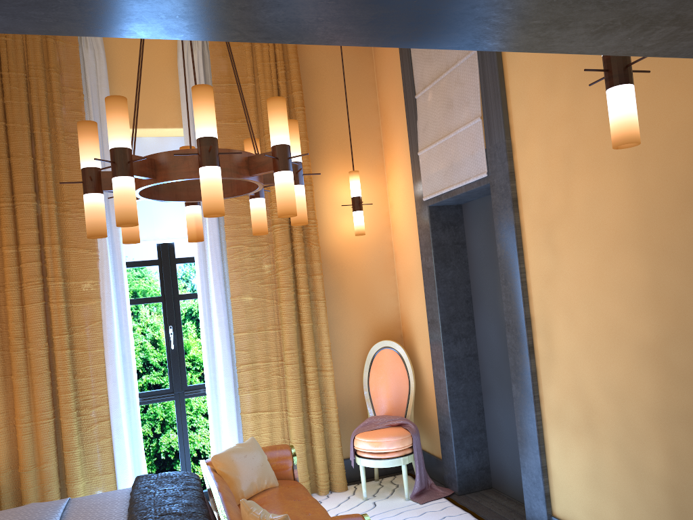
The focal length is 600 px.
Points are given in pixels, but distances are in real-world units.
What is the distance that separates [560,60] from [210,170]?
73.8 inches

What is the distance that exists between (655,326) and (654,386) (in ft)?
0.88

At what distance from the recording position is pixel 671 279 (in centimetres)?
252

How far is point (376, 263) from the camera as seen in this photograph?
5208 millimetres

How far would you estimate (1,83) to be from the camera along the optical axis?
4.21m

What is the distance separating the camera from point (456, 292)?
14.9 ft

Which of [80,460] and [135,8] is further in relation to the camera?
[80,460]

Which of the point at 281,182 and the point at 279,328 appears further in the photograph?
the point at 279,328

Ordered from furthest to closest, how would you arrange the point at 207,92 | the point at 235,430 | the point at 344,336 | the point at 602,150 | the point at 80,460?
the point at 344,336 > the point at 235,430 > the point at 80,460 > the point at 602,150 > the point at 207,92

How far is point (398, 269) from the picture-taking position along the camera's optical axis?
205 inches

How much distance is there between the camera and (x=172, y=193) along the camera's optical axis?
3.12 meters

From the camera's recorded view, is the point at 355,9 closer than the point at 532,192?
Yes

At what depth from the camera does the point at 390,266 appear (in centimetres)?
525

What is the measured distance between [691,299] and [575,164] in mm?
904

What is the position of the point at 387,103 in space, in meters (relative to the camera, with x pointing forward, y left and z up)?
(5.13, -0.35, 1.45)

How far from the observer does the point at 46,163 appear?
167 inches

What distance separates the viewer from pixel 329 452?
481 cm

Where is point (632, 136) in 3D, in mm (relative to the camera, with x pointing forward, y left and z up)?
(1977, -942, 449)

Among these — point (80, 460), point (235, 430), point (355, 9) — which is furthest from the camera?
point (235, 430)

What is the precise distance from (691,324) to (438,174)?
7.13ft

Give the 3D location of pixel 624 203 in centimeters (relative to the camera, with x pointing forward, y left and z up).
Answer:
(273, -126, 31)

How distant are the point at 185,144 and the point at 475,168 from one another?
2274 millimetres

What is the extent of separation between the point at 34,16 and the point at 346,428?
4.41 m
